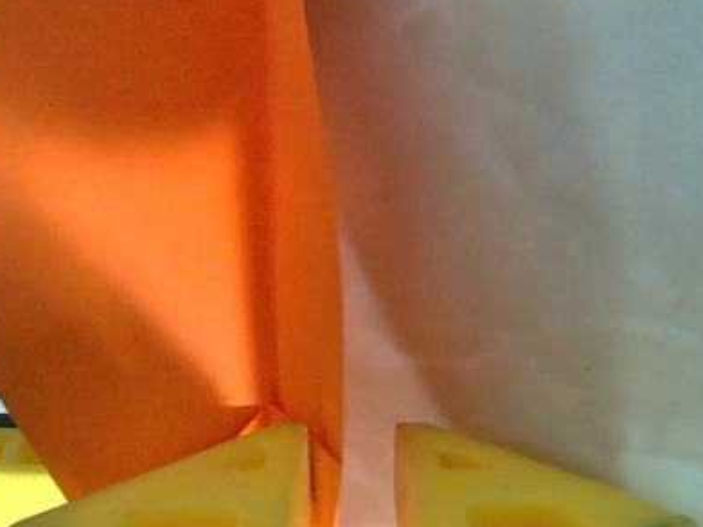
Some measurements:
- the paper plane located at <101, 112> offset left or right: left: 39 mm
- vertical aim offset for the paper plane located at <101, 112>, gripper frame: up: 36 mm
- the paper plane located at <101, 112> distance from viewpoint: 108 mm
